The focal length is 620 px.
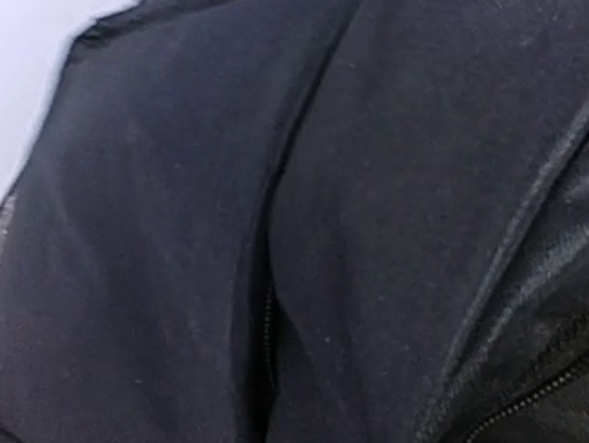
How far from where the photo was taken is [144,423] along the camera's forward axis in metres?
0.31

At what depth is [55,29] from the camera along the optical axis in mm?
486

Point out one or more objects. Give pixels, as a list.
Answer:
- bag (410,158)

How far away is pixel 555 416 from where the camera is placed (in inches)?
9.18

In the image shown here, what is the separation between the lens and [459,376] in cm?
9.4

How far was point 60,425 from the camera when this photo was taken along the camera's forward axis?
35.1cm

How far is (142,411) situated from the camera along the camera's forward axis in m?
0.31

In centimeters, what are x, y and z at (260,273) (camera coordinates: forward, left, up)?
(25.4, 1.4, -2.1)

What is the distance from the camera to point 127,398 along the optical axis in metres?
0.32

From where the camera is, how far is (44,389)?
36.3cm

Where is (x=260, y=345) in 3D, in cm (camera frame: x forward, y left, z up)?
(25.6, 1.5, -5.1)
